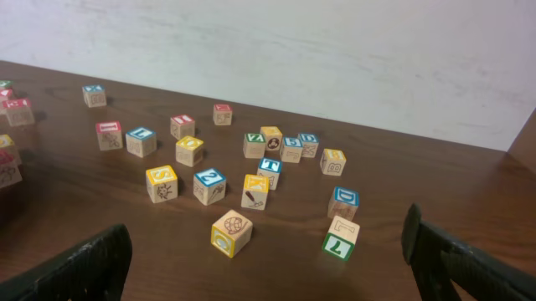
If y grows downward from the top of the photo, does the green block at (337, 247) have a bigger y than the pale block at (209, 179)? Yes
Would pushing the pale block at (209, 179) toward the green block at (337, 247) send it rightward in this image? Yes
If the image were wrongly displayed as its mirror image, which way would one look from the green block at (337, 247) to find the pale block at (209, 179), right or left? Right
